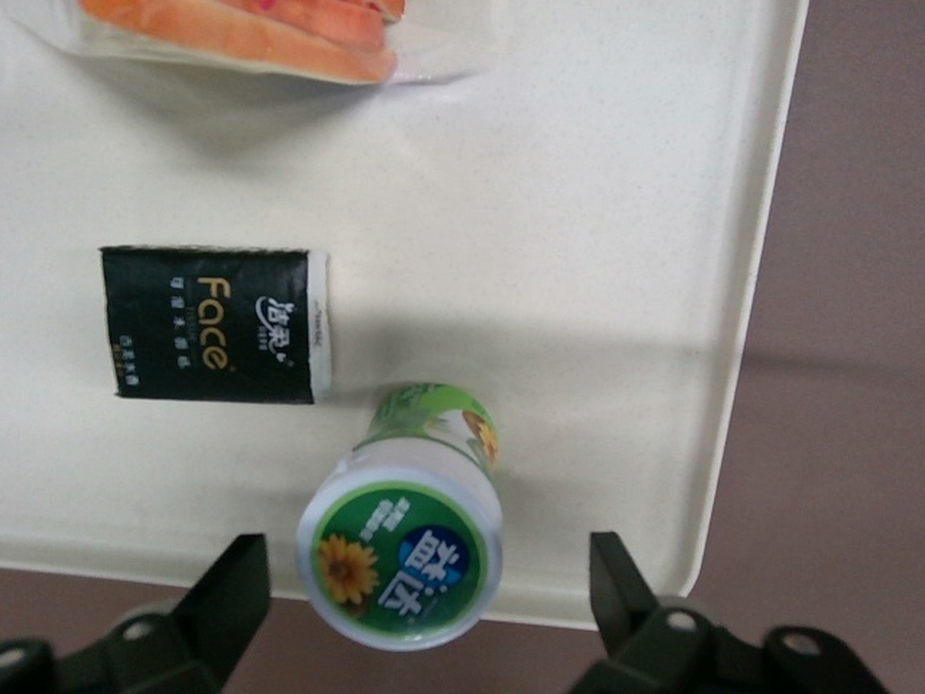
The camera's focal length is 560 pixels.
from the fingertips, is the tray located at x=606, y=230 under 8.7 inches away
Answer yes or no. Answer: Yes.
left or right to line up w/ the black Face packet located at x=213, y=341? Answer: Left.
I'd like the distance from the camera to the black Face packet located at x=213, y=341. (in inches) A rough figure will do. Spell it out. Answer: Seven inches.
